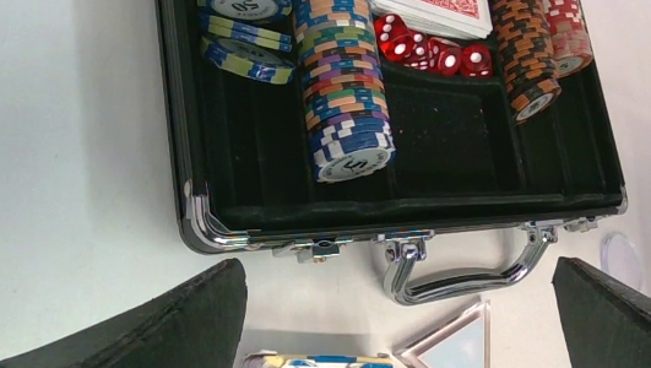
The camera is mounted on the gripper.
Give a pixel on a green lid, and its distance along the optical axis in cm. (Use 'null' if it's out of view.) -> null
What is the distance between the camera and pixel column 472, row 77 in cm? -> 31.5
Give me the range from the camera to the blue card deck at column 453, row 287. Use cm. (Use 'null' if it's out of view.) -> null
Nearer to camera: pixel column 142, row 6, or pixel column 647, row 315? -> pixel column 647, row 315
